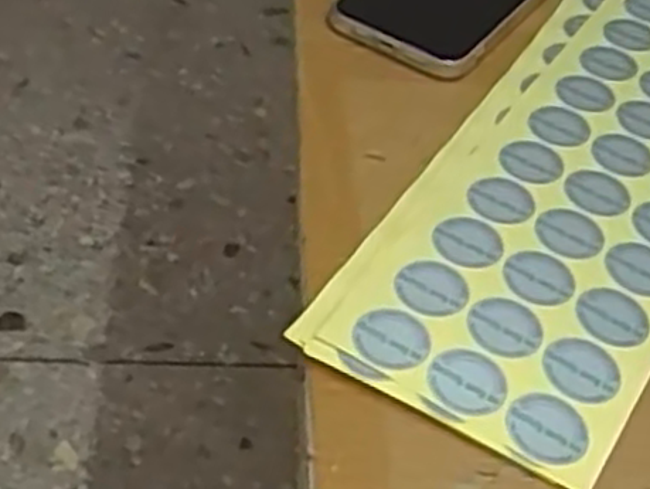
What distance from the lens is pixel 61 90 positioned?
59.98 inches

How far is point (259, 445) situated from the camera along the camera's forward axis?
1.14 m

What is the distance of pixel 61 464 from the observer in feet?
3.62

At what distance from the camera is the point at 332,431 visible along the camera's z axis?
313 millimetres

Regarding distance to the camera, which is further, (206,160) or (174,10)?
(174,10)

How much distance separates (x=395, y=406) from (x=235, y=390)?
2.917ft

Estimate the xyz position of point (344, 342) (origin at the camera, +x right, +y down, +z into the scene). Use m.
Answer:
(0.007, 0.033, 0.329)

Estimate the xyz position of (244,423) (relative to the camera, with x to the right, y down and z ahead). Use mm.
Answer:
(-96, 212, 1154)

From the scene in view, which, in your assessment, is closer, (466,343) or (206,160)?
(466,343)

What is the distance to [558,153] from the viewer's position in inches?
16.02

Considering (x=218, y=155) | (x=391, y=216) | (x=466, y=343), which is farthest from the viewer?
(x=218, y=155)

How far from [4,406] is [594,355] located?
0.95 meters

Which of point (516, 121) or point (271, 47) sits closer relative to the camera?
point (516, 121)

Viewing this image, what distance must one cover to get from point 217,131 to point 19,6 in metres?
0.45

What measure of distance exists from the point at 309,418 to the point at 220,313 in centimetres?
95.0

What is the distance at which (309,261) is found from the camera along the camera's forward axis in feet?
1.18

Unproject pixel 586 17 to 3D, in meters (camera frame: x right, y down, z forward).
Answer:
(0.127, -0.110, 0.482)

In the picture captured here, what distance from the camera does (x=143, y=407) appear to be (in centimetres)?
116.7

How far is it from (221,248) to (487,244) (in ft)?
3.24

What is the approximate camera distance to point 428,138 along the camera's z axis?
0.41 m

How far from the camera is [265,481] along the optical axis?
1.12m

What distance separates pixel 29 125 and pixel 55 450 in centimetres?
55.4

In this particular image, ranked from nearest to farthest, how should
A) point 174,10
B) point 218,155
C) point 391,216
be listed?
point 391,216, point 218,155, point 174,10
